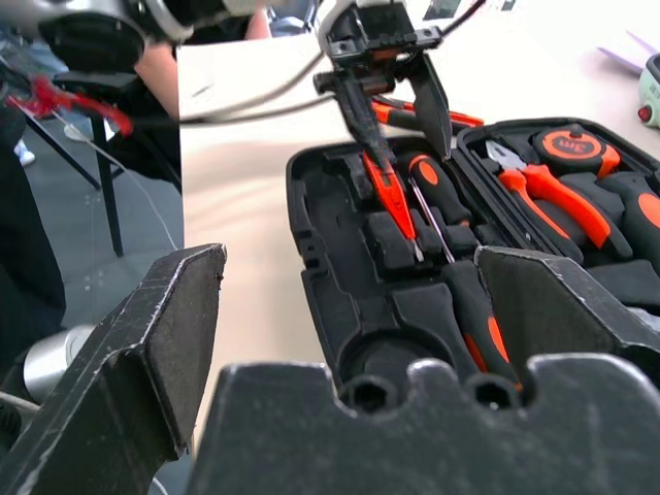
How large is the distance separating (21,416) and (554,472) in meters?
0.369

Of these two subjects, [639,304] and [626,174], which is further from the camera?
[626,174]

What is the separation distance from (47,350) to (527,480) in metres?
0.429

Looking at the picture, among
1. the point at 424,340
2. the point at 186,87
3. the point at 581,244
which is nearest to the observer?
the point at 424,340

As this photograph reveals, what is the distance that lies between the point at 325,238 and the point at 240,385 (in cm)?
24.0

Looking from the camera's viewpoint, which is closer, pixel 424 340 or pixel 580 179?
pixel 424 340

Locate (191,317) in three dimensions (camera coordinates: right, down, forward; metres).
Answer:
(-0.025, 0.014, 0.075)

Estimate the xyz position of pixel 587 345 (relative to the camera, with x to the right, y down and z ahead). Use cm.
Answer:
(4.0, 1.6, 6.2)

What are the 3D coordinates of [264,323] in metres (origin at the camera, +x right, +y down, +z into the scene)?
(-0.039, 0.050, 0.251)

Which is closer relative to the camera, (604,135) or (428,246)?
(428,246)

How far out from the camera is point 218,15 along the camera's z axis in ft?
0.964

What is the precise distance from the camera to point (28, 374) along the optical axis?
0.345 meters

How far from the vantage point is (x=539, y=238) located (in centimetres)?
26.5

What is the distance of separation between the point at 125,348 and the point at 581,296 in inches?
2.75

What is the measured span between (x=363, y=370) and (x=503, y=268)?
13.6 cm

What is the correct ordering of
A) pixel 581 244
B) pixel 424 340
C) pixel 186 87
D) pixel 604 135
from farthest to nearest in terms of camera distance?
pixel 186 87 > pixel 604 135 > pixel 581 244 > pixel 424 340

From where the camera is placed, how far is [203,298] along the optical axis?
0.275 feet

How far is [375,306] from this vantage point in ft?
0.788

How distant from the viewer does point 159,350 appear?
2.40 inches

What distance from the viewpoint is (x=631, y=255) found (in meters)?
0.256

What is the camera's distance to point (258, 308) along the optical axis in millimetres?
259

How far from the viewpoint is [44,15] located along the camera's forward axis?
0.262 m

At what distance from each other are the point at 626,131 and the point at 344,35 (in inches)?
12.48
